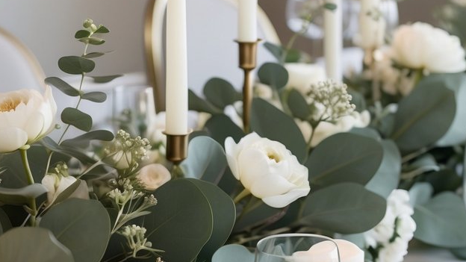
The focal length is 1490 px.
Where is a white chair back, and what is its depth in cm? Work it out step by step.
Position in the image: (202, 35)
Edge pixels: (145, 49), (268, 19)
Size in pixels = sqrt((268 - 145)^2 + (49 - 19)^2) = 127 px
True size: about 22.3 cm
Distance from the camera = focal length * true size / size in pixels = 1490 * 22.3 / 127 = 261.6 cm
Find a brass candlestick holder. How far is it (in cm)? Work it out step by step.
Position in the image: (247, 77)
Edge pixels: (246, 132), (248, 42)
Size in pixels = sqrt((248 - 246)^2 + (132 - 42)^2) = 90 px
True size: about 8.5 cm
Distance from the camera = focal length * true size / size in pixels = 1490 * 8.5 / 90 = 140.7 cm
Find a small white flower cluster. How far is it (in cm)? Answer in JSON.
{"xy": [390, 234], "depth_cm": 138.2}
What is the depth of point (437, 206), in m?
1.54
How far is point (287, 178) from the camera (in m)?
1.24
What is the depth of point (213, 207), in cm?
122.1
